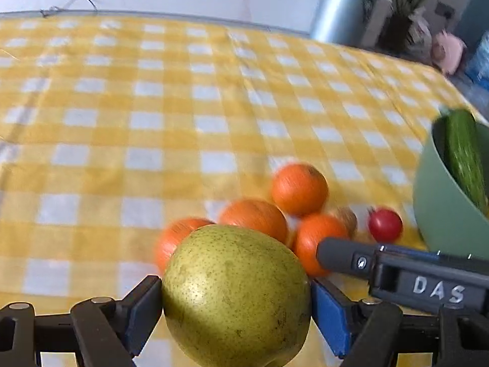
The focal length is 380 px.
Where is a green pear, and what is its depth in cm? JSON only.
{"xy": [236, 293], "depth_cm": 12.4}
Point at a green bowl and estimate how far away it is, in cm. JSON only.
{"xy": [451, 225], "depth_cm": 25.7}
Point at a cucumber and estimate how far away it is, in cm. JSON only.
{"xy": [463, 134], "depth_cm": 30.7}
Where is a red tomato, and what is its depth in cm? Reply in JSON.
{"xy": [384, 223], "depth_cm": 29.2}
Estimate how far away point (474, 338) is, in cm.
7.8
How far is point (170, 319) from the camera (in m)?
0.13
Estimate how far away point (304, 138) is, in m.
0.38
